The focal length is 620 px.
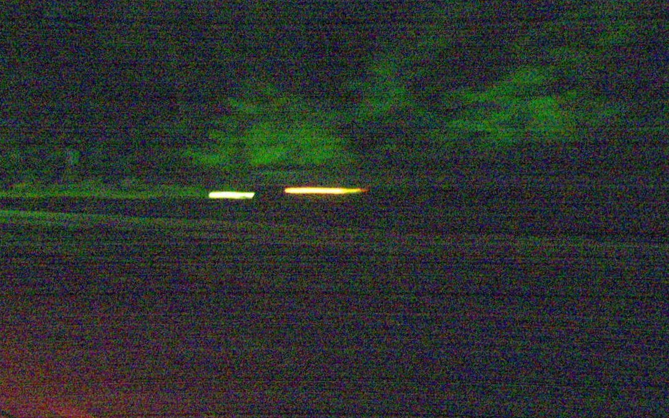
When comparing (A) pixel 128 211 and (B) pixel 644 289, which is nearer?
(B) pixel 644 289

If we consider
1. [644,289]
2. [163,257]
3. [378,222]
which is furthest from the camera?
[163,257]

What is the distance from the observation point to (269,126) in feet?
112

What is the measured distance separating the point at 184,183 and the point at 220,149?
12.8 ft

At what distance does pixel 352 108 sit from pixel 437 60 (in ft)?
23.0

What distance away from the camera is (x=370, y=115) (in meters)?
31.5

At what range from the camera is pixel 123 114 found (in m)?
51.5

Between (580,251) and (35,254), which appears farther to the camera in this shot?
(35,254)

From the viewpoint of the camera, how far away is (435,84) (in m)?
28.4

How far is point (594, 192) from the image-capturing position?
7.41m

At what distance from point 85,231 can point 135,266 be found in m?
2.67

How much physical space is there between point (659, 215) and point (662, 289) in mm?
798

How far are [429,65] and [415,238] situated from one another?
894 inches

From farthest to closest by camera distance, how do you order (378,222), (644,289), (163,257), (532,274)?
1. (163,257)
2. (378,222)
3. (532,274)
4. (644,289)

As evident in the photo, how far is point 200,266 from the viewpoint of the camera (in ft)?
32.4

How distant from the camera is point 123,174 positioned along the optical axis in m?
41.3

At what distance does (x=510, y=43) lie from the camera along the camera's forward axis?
27889 mm

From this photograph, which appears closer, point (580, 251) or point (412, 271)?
point (580, 251)

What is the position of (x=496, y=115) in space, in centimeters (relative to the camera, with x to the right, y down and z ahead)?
(690, -392, 2723)

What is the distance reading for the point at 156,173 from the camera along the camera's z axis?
39.1 meters

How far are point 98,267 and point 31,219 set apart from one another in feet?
13.3

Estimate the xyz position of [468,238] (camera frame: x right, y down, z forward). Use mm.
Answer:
(1569, 332, 7528)

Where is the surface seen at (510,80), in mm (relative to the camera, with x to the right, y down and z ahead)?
(8195, -5888, 29804)
